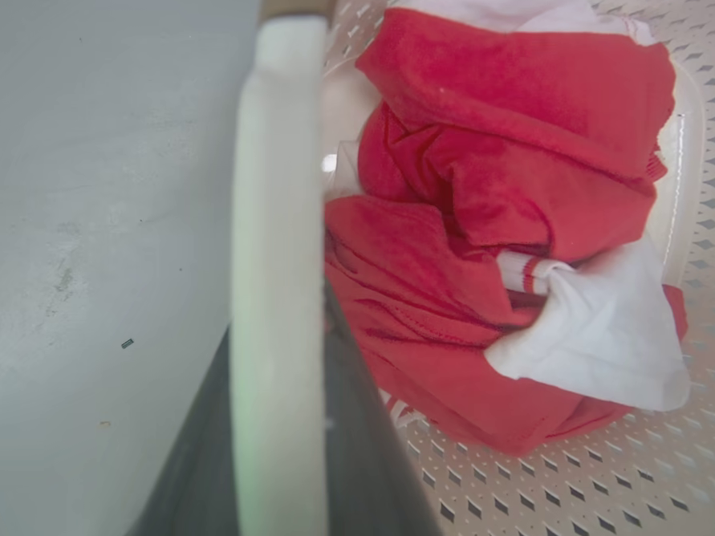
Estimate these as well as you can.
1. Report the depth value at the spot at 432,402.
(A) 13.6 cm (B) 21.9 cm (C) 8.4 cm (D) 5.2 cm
(B)
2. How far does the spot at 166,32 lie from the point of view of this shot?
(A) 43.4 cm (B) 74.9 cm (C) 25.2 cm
(C)
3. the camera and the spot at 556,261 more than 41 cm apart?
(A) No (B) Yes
(A)
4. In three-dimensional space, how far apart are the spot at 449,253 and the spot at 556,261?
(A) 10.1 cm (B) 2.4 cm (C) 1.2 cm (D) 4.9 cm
(D)
